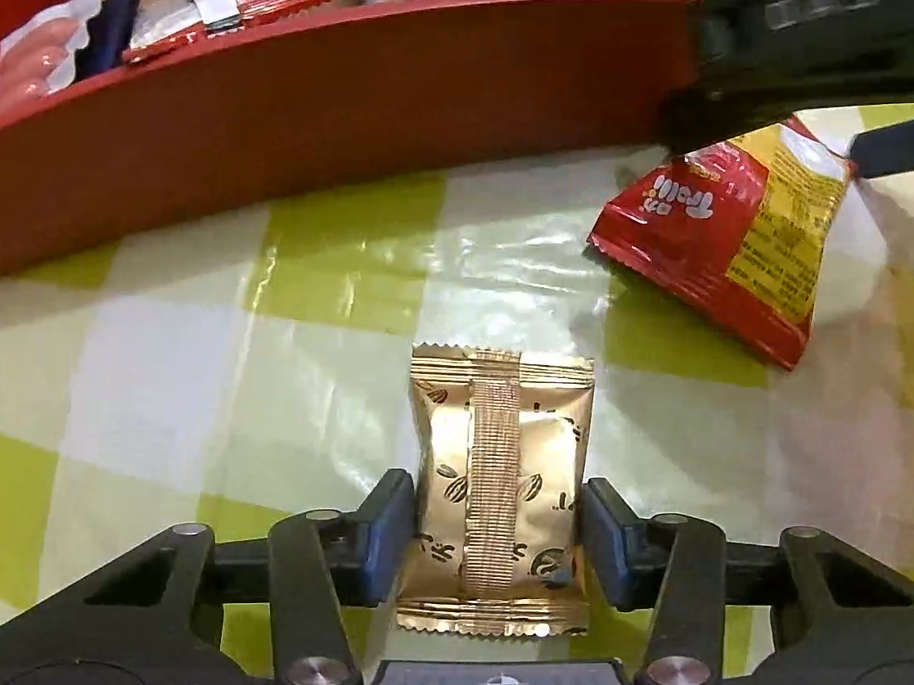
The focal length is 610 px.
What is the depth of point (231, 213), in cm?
18.2
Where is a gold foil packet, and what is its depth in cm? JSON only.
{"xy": [492, 564], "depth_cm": 13.9}
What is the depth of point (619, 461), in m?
0.165
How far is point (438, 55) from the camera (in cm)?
14.4
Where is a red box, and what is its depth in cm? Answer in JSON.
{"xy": [332, 95], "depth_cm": 14.8}
